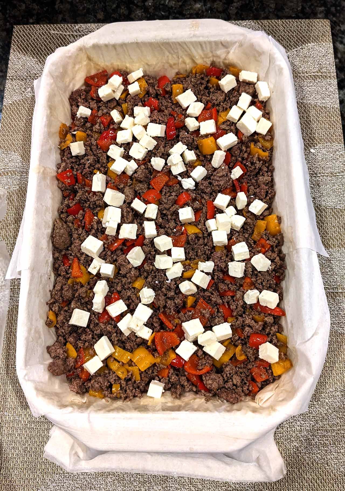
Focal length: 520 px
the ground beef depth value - 0.45m.
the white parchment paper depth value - 0.41m.
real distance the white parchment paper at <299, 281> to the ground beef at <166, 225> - 0.12m.
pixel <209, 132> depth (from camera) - 0.46m.
